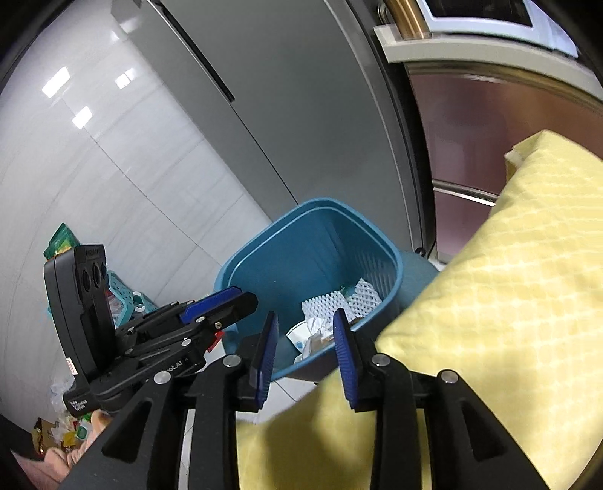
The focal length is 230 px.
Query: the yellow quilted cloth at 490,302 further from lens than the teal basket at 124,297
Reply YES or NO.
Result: NO
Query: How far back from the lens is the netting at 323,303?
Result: Depth: 14.9 in.
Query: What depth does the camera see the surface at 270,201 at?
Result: Maybe 45.6 in.
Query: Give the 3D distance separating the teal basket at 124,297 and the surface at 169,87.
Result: Roughly 39.4 in in a straight line.
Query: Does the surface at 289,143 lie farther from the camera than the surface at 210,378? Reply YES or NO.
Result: YES
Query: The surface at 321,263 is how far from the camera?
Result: 14.6 in or so.
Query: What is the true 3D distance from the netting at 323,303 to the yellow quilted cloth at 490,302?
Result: I'd say 11.7 in.
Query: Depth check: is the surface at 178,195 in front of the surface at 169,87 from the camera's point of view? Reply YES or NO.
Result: NO
